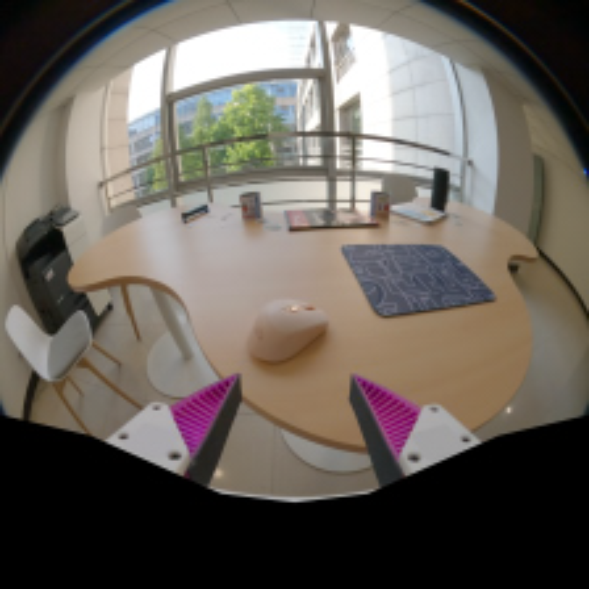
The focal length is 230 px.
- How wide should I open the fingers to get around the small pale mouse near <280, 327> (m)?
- Around 0.068 m
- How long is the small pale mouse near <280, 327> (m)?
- Around 0.095 m
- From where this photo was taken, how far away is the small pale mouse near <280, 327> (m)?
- Around 0.267 m
